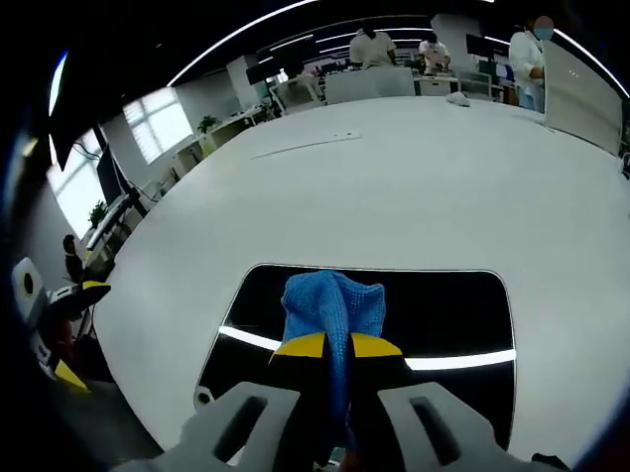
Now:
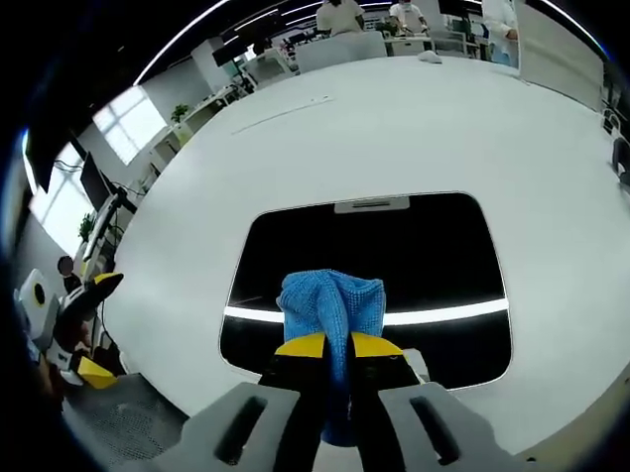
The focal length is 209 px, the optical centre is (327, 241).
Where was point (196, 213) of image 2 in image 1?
[200, 241]
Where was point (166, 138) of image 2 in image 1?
[190, 146]
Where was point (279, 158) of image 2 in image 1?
[293, 197]
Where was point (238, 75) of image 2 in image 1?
[268, 97]
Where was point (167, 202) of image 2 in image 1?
[174, 218]
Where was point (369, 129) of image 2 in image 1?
[394, 178]
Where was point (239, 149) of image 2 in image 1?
[255, 178]
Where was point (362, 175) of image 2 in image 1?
[382, 234]
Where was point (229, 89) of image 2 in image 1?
[258, 109]
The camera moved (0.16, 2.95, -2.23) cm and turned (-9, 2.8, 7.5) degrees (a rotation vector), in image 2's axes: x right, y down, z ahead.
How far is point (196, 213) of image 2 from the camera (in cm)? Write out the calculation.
Match in image 1: (200, 241)
Lens distortion: too large to triangulate
Depth ≈ 29.5 cm
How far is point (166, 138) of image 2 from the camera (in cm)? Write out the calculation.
Match in image 1: (190, 146)
Lens distortion: too large to triangulate
Depth ≈ 323.9 cm
